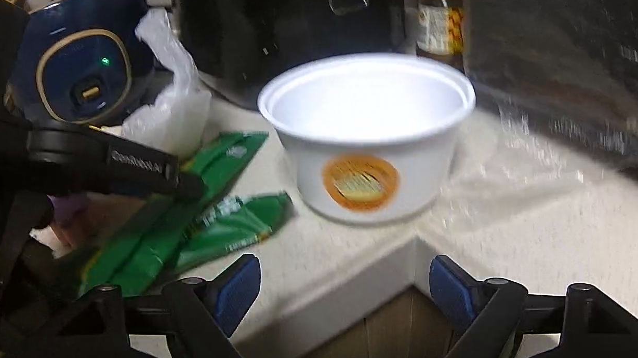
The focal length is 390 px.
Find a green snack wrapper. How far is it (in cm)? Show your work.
Pixel: (238, 223)
Endpoints: (188, 240), (291, 201)
Span in pixels = √((291 - 188)² + (240 - 201)²) = 110 px
Actual span ≈ 7.9 cm
Distance = focal length · actual span / span in pixels = 390 · 7.9 / 110 = 28.0 cm
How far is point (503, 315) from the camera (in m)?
0.078
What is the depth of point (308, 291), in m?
0.225
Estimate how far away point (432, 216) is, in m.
0.268
